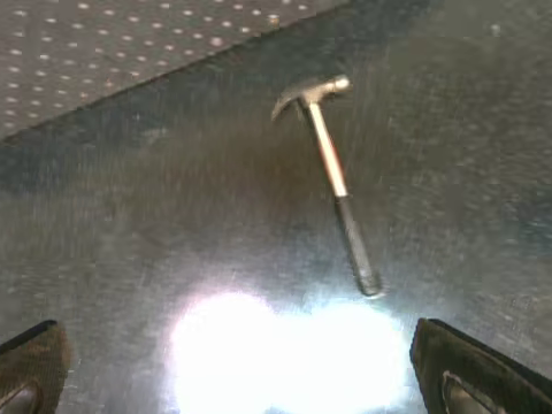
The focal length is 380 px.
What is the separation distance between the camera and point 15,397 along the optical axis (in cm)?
7.1

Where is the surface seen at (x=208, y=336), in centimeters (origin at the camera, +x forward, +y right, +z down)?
(31.8, -5.8, 11.1)

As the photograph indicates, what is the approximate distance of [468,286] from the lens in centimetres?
30.9

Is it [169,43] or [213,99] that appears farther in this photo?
[213,99]

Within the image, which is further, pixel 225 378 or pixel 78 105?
pixel 78 105

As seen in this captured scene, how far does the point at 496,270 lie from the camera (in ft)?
1.01

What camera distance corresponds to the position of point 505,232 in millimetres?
311

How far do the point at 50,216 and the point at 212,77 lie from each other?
200 millimetres

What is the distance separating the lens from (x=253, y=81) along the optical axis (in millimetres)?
334

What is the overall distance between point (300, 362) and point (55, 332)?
257 millimetres

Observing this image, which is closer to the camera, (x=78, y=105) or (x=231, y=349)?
(x=231, y=349)

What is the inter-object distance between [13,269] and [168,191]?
0.17 meters

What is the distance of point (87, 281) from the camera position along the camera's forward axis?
32.8 cm

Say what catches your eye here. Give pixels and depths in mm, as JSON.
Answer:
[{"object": "hammer", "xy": [337, 183], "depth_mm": 322}]

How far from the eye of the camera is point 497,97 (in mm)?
320

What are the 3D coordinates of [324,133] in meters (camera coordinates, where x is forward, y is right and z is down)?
(0.326, 0.041, -0.062)

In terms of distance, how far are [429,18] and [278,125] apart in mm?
153

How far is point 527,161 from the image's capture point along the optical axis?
0.32 metres
